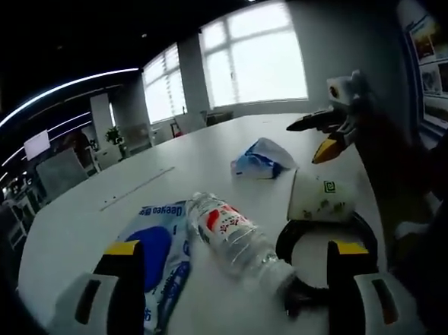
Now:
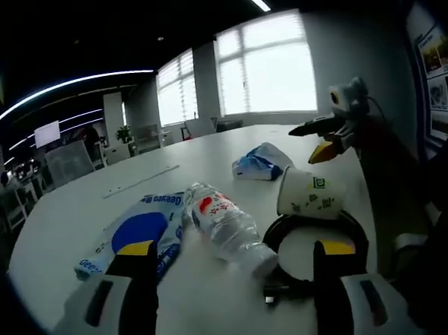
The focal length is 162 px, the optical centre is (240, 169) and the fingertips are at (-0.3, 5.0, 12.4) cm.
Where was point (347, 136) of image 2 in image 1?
[350, 133]
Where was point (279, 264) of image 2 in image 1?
[297, 277]
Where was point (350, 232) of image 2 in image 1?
[360, 231]
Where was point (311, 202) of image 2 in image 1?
[323, 208]
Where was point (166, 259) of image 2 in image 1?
[178, 280]
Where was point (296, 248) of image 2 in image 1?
[309, 251]
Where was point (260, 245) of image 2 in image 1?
[277, 261]
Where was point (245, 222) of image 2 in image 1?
[256, 233]
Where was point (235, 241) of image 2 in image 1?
[247, 255]
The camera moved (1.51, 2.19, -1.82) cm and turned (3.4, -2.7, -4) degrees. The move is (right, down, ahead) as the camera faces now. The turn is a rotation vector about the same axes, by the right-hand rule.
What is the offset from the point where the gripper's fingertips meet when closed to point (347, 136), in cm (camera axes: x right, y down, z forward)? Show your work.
Match in image 1: (350, 133)
Lens distortion: too large to triangulate
Depth by eye ≈ 20.9 cm
Right of the camera ≈ 16.8 cm
Down from the camera ≈ -5.2 cm
Offset = (right, down, depth) - fingertips = (16.8, -5.2, 20.9) - (-0.3, 5.0, 12.4) = (17.1, -10.2, 8.5) cm
Would closing now pinch that exact spot? no
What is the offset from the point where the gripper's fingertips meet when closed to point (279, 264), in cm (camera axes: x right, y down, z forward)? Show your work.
Match in image 1: (297, 277)
Lens distortion: too large to triangulate
Depth by eye ≈ 13.7 cm
Right of the camera ≈ 3.9 cm
Down from the camera ≈ 9.5 cm
Offset = (right, down, depth) - fingertips = (3.9, 9.5, 13.7) - (-0.3, 5.0, 12.4) = (4.2, 4.5, 1.3) cm
Would closing now pinch that exact spot? no
